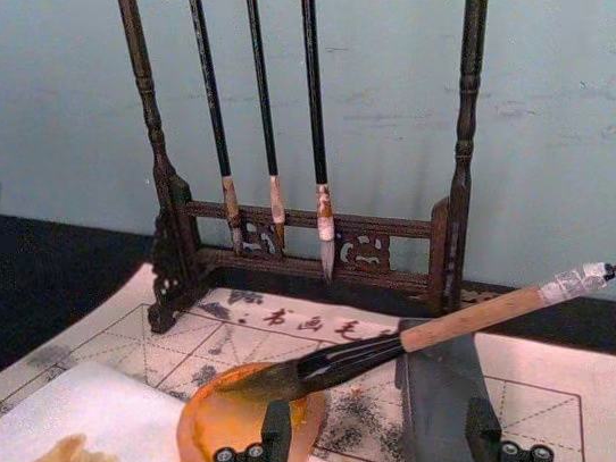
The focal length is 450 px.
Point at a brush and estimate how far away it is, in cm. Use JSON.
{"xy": [289, 379], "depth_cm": 29.0}
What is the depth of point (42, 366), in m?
0.375
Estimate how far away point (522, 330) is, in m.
0.384
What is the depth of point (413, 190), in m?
0.448
